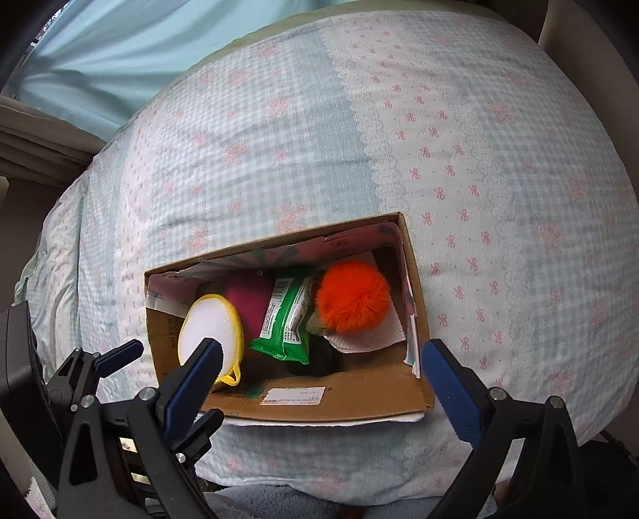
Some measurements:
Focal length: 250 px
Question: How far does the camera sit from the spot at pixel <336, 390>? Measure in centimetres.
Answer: Roughly 22.7 cm

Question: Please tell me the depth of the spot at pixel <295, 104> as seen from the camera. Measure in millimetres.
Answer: Roughly 323 mm

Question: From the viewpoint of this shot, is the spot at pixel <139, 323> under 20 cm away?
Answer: No

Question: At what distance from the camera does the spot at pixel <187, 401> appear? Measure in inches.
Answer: Roughly 2.9 in

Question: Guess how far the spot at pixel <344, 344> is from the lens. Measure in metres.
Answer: Roughly 0.248 m

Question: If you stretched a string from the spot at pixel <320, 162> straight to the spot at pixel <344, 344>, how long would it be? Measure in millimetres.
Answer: Roughly 234 mm

